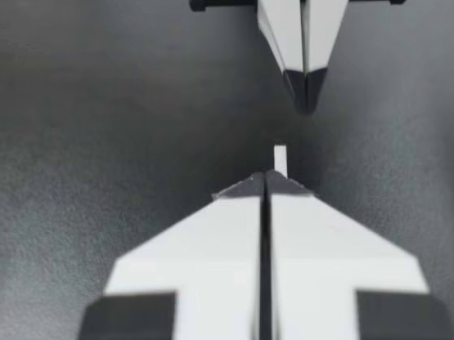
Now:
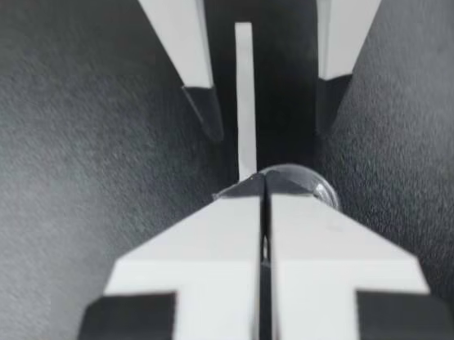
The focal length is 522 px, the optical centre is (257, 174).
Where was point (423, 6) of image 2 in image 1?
[415, 129]
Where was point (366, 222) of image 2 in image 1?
hidden
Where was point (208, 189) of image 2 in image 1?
hidden
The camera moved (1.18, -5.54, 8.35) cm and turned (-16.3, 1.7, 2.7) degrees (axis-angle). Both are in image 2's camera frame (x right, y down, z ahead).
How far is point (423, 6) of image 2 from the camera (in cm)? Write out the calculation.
In image 1: (415, 129)
Lens distortion: small
With the camera's turn undone = (415, 129) rotated by (16.3, -1.7, -2.7) degrees = (403, -35)
Shift in y = -35 - 6 = -41 px
Pixels from centre = -35 - 174 = -209 px
Depth = (focal length × move down - pixels from centre × move ahead) / shift = (522 × (-5.54) - (-209) × 8.35) / (-41) = (-2891.88 - (-1745.15)) / (-41) = -1146.73 / (-41) = 28.0 cm
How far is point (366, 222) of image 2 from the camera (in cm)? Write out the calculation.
In image 1: hidden, so can't triangulate
Estimated depth ≈ 24.2 cm
